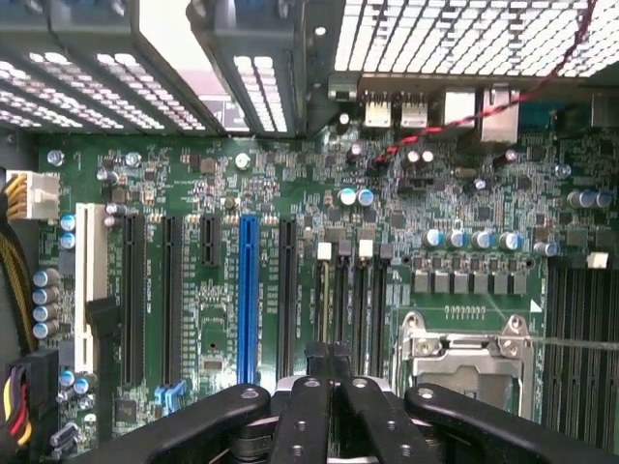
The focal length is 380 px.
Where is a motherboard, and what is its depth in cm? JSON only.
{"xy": [237, 251], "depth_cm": 20.4}
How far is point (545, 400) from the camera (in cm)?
20.5
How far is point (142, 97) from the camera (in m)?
0.144
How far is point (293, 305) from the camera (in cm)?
20.3
